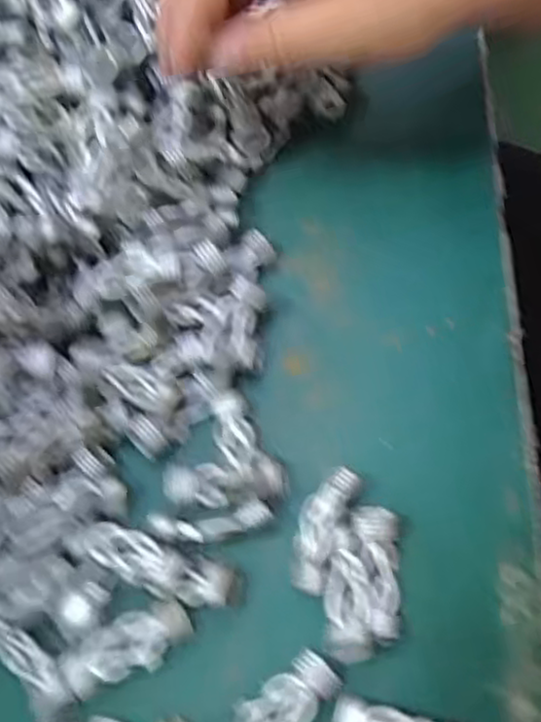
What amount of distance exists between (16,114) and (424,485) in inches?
8.83

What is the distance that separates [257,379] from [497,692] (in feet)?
0.477

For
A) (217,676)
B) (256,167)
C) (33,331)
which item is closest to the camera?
(217,676)

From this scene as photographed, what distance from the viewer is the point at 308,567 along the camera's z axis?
27.1 centimetres

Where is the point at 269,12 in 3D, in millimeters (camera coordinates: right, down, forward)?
(0, -127, 257)

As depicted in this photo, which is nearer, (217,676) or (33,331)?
(217,676)

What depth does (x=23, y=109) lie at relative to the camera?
0.304m

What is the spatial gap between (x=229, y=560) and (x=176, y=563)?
21mm

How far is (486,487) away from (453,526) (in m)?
0.020

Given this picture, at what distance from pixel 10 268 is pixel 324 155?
155 mm

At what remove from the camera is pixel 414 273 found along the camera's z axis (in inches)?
12.72

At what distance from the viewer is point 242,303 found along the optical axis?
309 millimetres

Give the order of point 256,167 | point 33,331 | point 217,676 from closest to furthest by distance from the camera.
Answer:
point 217,676
point 33,331
point 256,167

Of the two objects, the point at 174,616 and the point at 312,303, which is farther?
the point at 312,303

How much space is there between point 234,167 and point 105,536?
0.170 m

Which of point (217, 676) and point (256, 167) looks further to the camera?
point (256, 167)

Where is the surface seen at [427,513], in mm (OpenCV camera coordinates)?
(62, 58, 286)

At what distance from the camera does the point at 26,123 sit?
30.4cm

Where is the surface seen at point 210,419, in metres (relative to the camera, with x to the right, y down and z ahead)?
(-0.024, 0.023, 0.307)

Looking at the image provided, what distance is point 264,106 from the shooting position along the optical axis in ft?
1.096

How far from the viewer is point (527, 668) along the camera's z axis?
263 mm

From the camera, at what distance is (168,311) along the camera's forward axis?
308mm

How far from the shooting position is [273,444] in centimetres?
29.9
